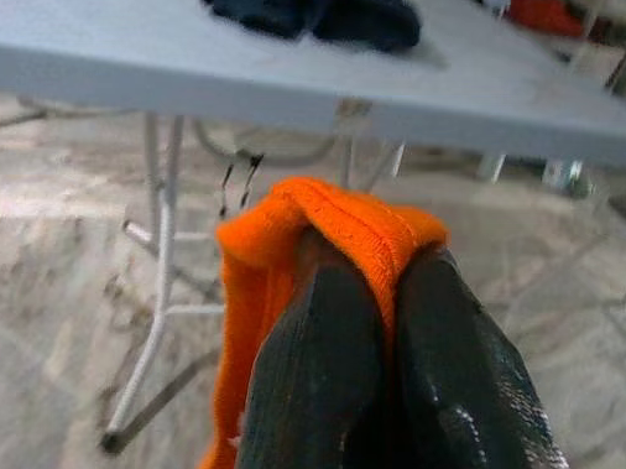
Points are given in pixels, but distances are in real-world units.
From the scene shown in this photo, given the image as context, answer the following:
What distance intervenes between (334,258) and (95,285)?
119.9 cm

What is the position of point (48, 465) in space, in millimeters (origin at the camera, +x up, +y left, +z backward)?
(-383, 436, -871)

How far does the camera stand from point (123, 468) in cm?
87.9

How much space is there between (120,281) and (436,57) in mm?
907

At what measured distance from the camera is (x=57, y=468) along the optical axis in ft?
2.858

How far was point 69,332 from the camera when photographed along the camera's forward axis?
1060 mm

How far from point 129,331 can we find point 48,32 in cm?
79.5

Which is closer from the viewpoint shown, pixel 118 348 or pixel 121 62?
pixel 121 62

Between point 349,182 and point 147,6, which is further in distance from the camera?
point 349,182

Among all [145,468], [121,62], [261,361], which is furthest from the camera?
[145,468]

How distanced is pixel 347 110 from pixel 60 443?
81.3cm

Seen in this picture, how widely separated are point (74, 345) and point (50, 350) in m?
0.044

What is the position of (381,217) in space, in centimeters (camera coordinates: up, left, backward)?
(0.3, -1.1, -8.1)

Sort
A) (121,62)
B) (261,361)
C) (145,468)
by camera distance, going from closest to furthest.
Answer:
(261,361), (121,62), (145,468)

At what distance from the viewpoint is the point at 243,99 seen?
0.391 m

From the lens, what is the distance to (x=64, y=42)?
0.387 m

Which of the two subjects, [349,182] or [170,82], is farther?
[349,182]

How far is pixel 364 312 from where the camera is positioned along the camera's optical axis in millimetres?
65

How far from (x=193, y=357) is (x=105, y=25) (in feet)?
2.493

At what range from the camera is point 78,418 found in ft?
3.055

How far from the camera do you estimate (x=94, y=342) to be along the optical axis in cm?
105.3

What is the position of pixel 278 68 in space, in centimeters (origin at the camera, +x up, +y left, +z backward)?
(13.9, 2.8, -41.9)

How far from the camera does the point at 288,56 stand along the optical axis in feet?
1.448
